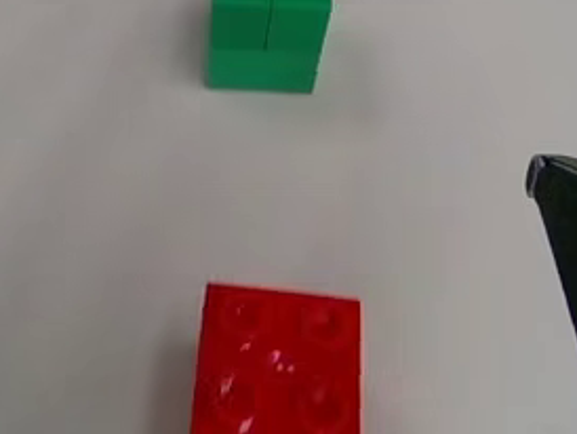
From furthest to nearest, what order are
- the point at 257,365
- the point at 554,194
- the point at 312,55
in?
1. the point at 312,55
2. the point at 257,365
3. the point at 554,194

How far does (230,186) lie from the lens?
0.216 m

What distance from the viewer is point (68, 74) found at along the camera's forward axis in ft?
0.745

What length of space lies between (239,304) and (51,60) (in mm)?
108

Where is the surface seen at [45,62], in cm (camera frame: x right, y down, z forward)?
(-6.9, -4.4, 22.8)

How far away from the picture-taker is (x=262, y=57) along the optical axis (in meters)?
0.216

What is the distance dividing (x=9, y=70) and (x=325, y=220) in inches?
3.84

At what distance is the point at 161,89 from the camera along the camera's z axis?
22.8 cm

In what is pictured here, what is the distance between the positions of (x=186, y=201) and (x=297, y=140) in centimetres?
3.6

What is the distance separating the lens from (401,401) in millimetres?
192

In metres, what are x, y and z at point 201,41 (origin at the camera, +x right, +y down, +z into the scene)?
(-0.025, -0.051, 0.237)

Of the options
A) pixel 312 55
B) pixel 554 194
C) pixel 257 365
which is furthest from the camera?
pixel 312 55

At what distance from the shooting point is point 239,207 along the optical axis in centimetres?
21.3

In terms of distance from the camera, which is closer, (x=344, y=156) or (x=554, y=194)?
(x=554, y=194)

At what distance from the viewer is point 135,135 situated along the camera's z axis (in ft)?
0.720

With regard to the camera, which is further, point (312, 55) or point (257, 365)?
point (312, 55)

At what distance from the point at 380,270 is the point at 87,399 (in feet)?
0.245

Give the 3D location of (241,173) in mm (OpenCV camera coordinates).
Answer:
(-12, -11, 218)

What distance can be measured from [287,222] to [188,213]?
0.082 ft

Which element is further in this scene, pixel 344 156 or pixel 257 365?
pixel 344 156

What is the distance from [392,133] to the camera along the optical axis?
0.230 m

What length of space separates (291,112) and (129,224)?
56 millimetres

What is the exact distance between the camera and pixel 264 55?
0.706 feet
